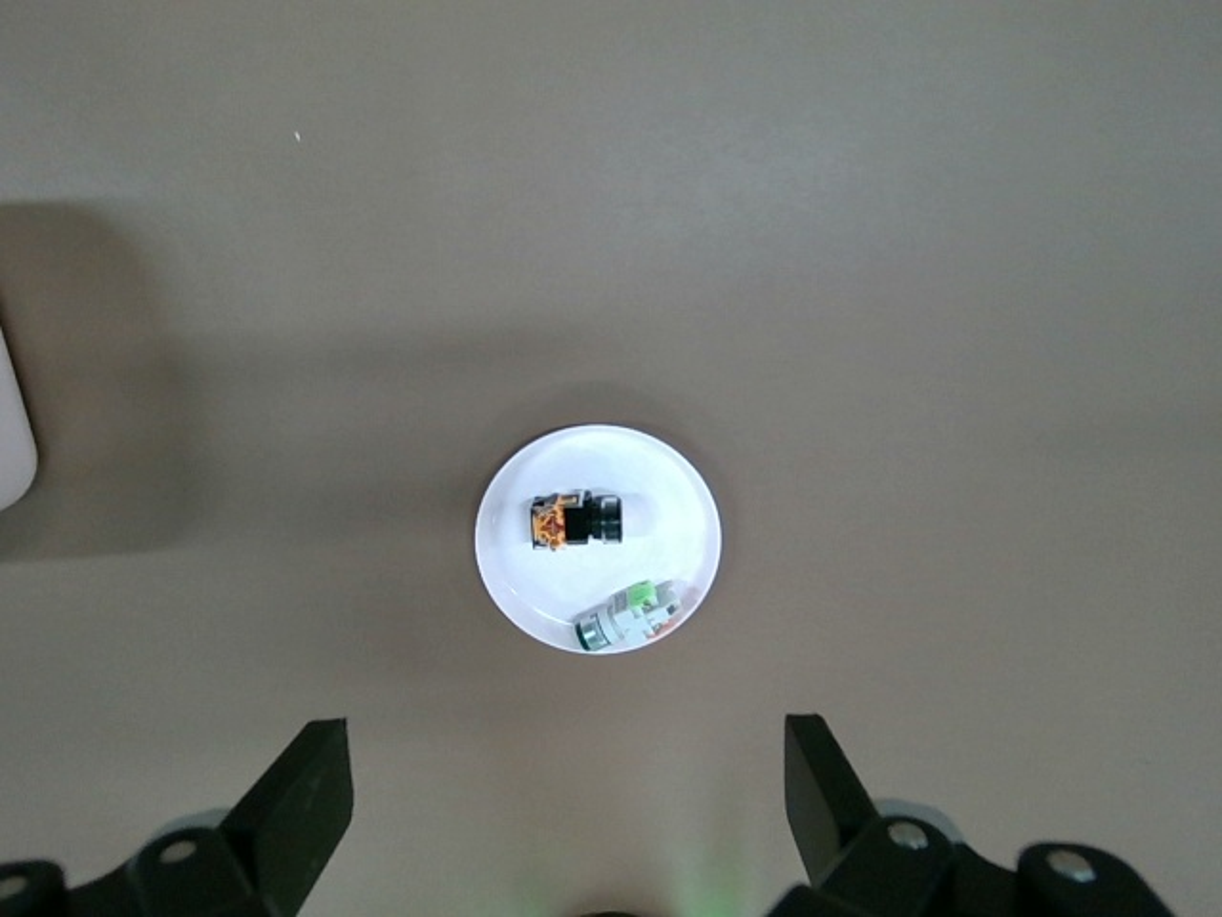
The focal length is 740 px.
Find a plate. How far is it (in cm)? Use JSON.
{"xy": [545, 591], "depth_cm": 58.1}
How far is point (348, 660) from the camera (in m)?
0.601
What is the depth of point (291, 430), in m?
0.549
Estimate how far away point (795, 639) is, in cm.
60.1
